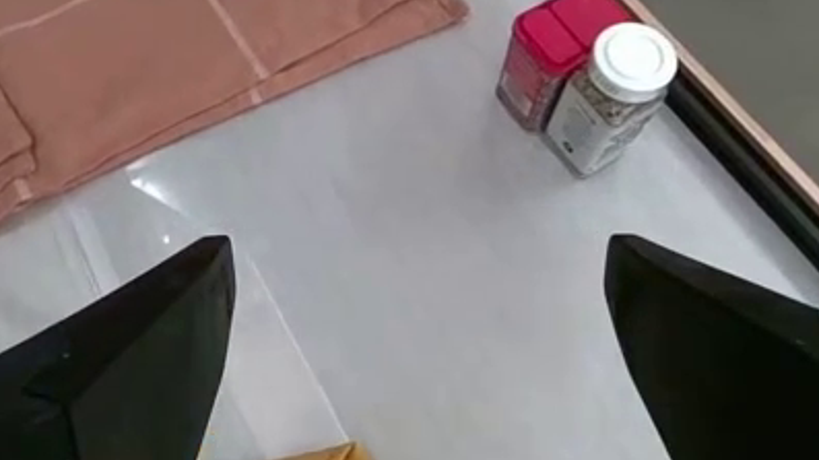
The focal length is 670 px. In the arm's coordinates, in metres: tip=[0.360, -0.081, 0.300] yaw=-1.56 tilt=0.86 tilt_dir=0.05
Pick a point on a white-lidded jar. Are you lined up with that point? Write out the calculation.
White-lidded jar: pixel (613, 87)
Spot straight below the gripper: (406, 440)
Gap right in the image: about 0.116 m
Gap up in the image: about 0.166 m
Image right, in the arm's axes = (cos(yaw), sin(yaw)) = (cos(-1.56), sin(-1.56)) = (0.011, -1.000)
Image up, in the arm's axes = (-sin(yaw), cos(yaw)) = (1.000, 0.011)
Move = gap right * image right + gap up * image up = 0.116 * (0.011, -1.000) + 0.166 * (1.000, 0.011) = (0.167, -0.114) m
New position = tip + move = (0.360, -0.081) + (0.167, -0.114) = (0.527, -0.195) m
Distance to move = sqrt(0.167^2 + (-0.114)^2) = 0.202 m
Lined up (within 0.02 m)? 0.202 >= 0.02, so no
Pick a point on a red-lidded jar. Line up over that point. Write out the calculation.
Red-lidded jar: pixel (553, 54)
Spot straight below the gripper: (406, 440)
Gap right in the image: about 0.092 m
Gap up in the image: about 0.202 m
Image right, in the arm's axes = (cos(yaw), sin(yaw)) = (cos(-1.56), sin(-1.56)) = (0.011, -1.000)
Image up, in the arm's axes = (-sin(yaw), cos(yaw)) = (1.000, 0.011)
Move = gap right * image right + gap up * image up = 0.092 * (0.011, -1.000) + 0.202 * (1.000, 0.011) = (0.203, -0.090) m
New position = tip + move = (0.360, -0.081) + (0.203, -0.090) = (0.563, -0.171) m
Distance to move = sqrt(0.203^2 + (-0.090)^2) = 0.222 m
Lined up to begin with (within 0.02 m)? 0.222 >= 0.02, so no
